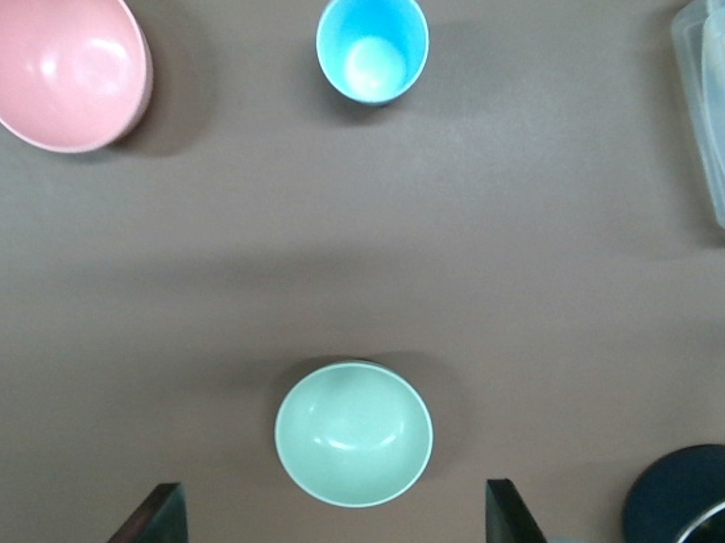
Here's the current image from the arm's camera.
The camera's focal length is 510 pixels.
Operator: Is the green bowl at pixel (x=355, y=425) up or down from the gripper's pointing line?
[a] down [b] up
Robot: [a] down
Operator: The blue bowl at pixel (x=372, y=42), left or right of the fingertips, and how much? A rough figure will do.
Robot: right by 15 millimetres
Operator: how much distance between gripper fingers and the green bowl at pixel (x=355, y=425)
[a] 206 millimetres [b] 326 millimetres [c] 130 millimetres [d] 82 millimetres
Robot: [b] 326 millimetres
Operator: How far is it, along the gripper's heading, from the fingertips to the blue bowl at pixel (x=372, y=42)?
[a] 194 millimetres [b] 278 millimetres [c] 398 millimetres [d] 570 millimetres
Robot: [b] 278 millimetres
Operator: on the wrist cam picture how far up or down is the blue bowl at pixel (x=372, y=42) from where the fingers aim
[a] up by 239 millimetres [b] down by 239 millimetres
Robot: [a] up by 239 millimetres
